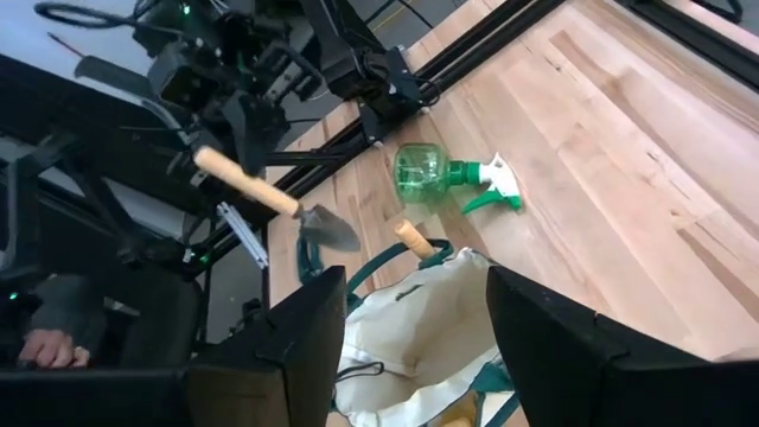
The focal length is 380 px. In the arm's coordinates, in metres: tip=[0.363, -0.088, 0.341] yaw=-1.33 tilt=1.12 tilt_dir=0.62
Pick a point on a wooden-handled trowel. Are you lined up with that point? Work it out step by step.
Wooden-handled trowel: pixel (273, 198)
Spot straight below the gripper: (636, 422)
Gap right in the image ≈ -0.187 m
Gap up in the image ≈ 0.158 m
Image right, in the arm's axes = (cos(yaw), sin(yaw)) = (cos(-1.33), sin(-1.33)) = (0.238, -0.971)
Image up, in the arm's axes = (-sin(yaw), cos(yaw)) = (0.971, 0.238)
Move = gap right · image right + gap up · image up = -0.187 · (0.238, -0.971) + 0.158 · (0.971, 0.238) = (0.109, 0.219) m
New position = tip + move = (0.363, -0.088) + (0.109, 0.219) = (0.472, 0.131) m
Length of the move = √(0.109² + 0.219²) = 0.245 m
Lined up (within 0.02 m)? 0.245 ≥ 0.02, so no
